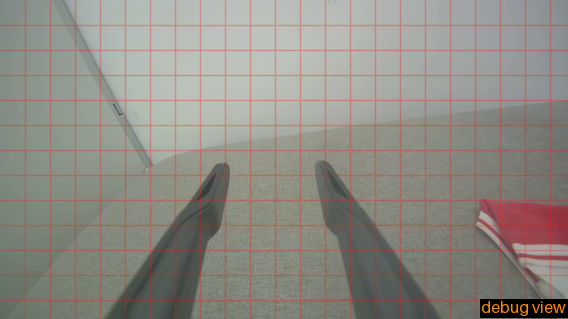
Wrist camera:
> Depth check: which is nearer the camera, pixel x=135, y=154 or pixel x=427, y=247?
pixel x=427, y=247
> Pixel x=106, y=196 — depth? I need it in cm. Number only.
60.6
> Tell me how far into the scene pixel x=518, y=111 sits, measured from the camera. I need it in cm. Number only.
39.5
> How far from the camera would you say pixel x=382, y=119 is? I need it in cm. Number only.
62.8
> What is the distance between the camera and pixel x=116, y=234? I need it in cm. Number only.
30.4
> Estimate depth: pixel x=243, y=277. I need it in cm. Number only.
21.0
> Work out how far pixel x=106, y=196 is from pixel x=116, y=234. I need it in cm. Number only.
40.5
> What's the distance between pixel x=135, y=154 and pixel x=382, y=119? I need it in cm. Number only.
80.3
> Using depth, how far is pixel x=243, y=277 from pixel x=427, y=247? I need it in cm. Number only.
17.7
